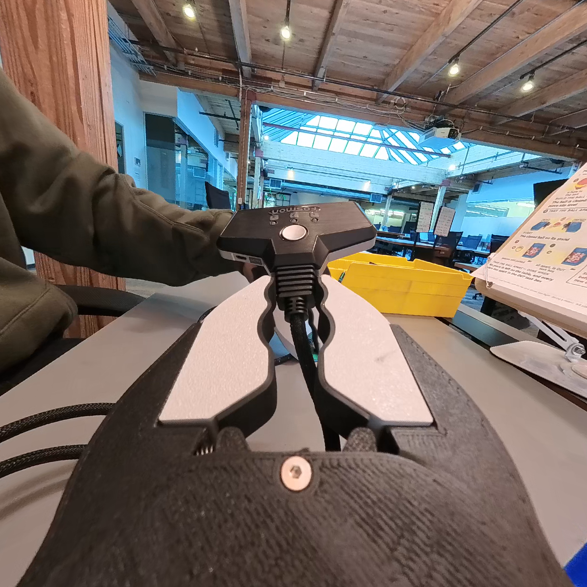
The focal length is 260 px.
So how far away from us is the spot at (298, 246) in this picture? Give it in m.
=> 0.140 meters
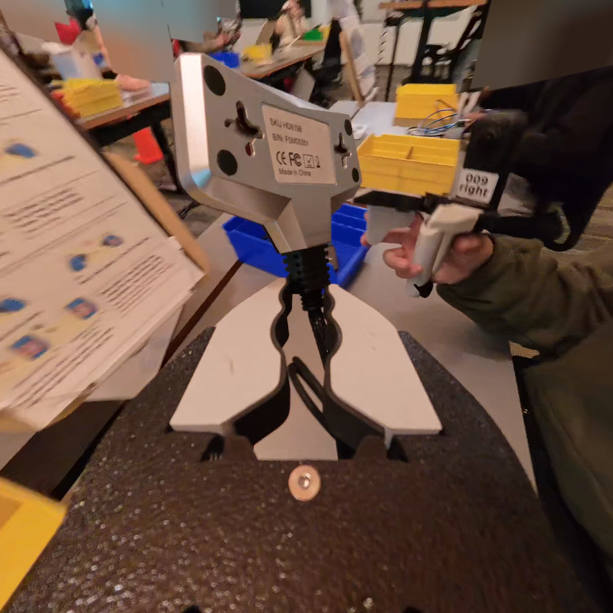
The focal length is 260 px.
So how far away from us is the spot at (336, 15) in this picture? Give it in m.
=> 0.897 meters
